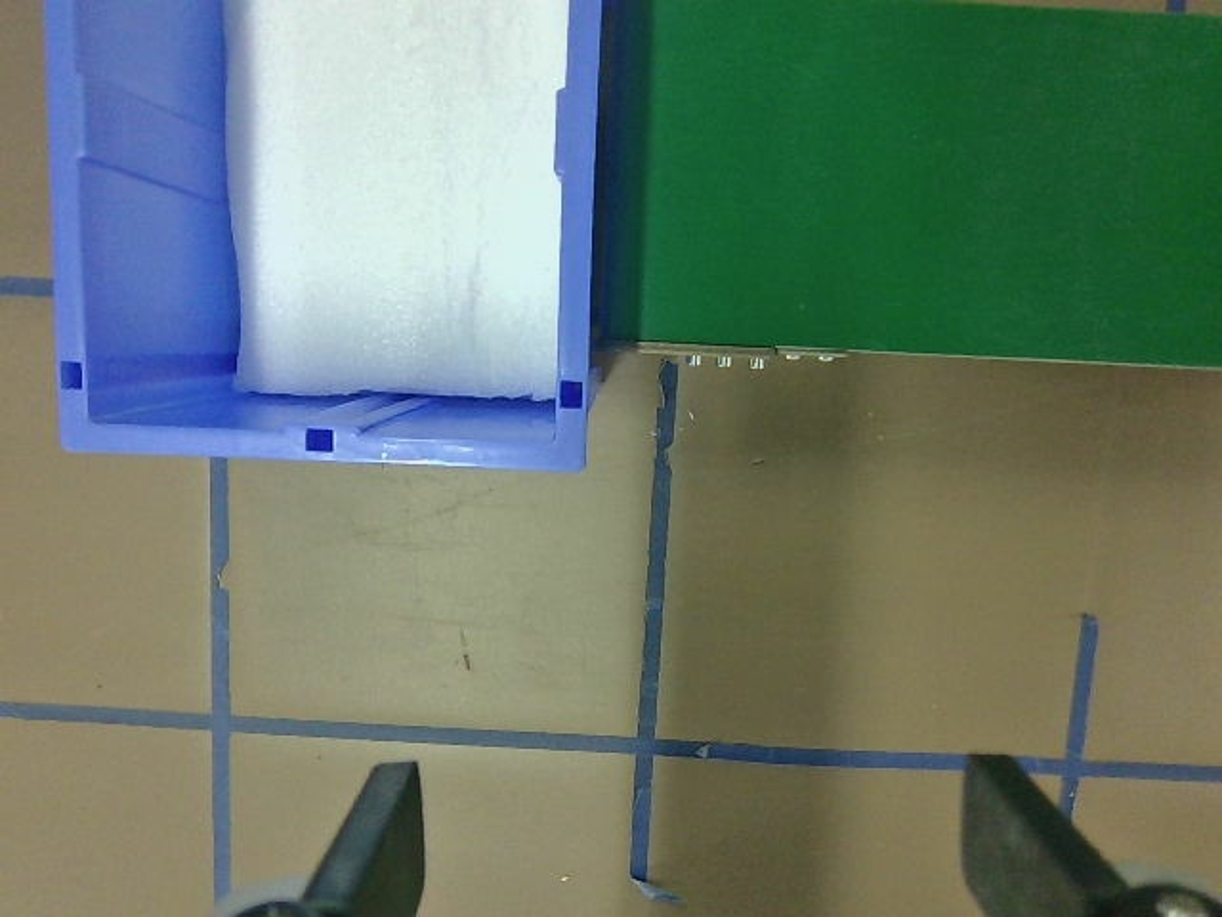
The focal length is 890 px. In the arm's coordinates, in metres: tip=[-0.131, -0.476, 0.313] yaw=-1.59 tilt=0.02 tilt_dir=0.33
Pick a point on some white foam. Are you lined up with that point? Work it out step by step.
White foam: at (401, 190)
Where the gripper would land: (647, 509)
Offset right in the picture ~ -0.115 m
Offset up in the picture ~ 0.163 m
Picture right, in the arm's axes = (cos(yaw), sin(yaw)) = (cos(-1.59), sin(-1.59)) = (-0.019, -1.000)
Picture up, in the arm's axes = (-sin(yaw), cos(yaw)) = (1.000, -0.019)
Move = offset right * picture right + offset up * picture up = -0.115 * (-0.019, -1.000) + 0.163 * (1.000, -0.019) = (0.165, 0.112) m
Goal = tip + move = (-0.131, -0.476) + (0.165, 0.112) = (0.034, -0.364) m
Length of the move = sqrt(0.165**2 + 0.112**2) = 0.199 m
Lined up (within 0.02 m)? 0.199 >= 0.02, so no
